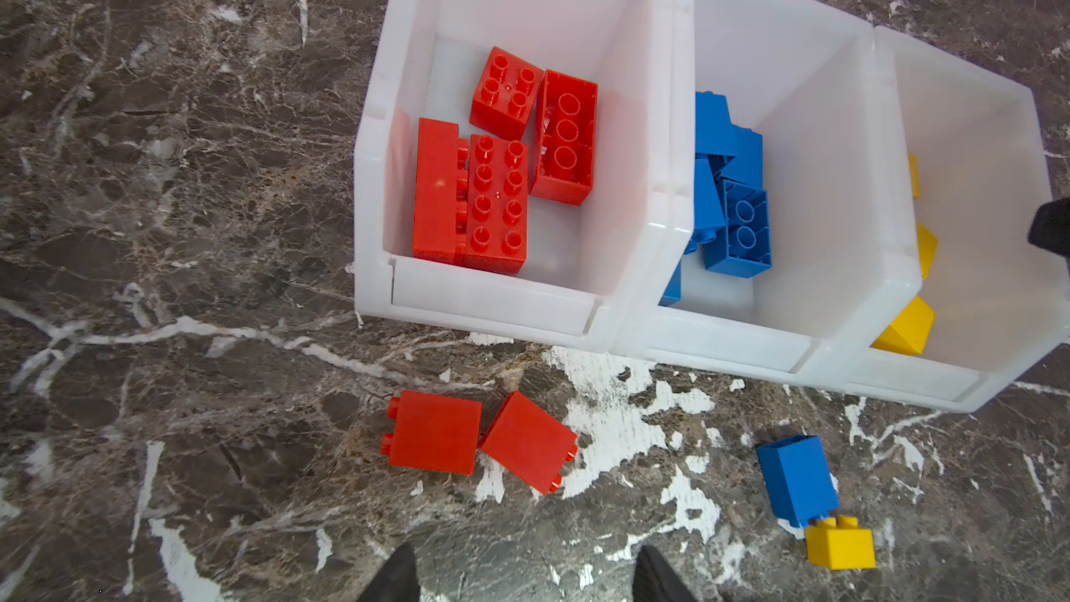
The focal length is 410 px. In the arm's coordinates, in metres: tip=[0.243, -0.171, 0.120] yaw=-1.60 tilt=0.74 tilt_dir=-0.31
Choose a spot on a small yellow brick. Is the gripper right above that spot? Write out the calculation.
Small yellow brick: pixel (841, 547)
Going straight down, the gripper lands at: (462, 504)
Error right in the picture ≈ 0.210 m
Error up in the picture ≈ -0.027 m
Picture right, in the arm's axes = (cos(yaw), sin(yaw)) = (cos(-1.60), sin(-1.60)) = (-0.029, -1.000)
Picture up, in the arm's axes = (-sin(yaw), cos(yaw)) = (1.000, -0.029)
Move = error right * picture right + error up * picture up = 0.210 * (-0.029, -1.000) + (-0.027) * (1.000, -0.029) = (-0.033, -0.209) m
New position = tip + move = (0.243, -0.171) + (-0.033, -0.209) = (0.210, -0.380) m
Distance to move = sqrt((-0.033)^2 + (-0.209)^2) = 0.212 m
Lined up (within 0.02 m)? 0.212 >= 0.02, so no
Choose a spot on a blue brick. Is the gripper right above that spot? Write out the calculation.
Blue brick: pixel (792, 461)
Going straight down, the gripper lands at: (462, 504)
Error right in the picture ≈ 0.184 m
Error up in the picture ≈ 0.017 m
Picture right, in the arm's axes = (cos(yaw), sin(yaw)) = (cos(-1.60), sin(-1.60)) = (-0.029, -1.000)
Picture up, in the arm's axes = (-sin(yaw), cos(yaw)) = (1.000, -0.029)
Move = error right * picture right + error up * picture up = 0.184 * (-0.029, -1.000) + 0.017 * (1.000, -0.029) = (0.012, -0.184) m
New position = tip + move = (0.243, -0.171) + (0.012, -0.184) = (0.255, -0.355) m
Distance to move = sqrt(0.012^2 + (-0.184)^2) = 0.184 m
Lined up (within 0.02 m)? 0.184 >= 0.02, so no
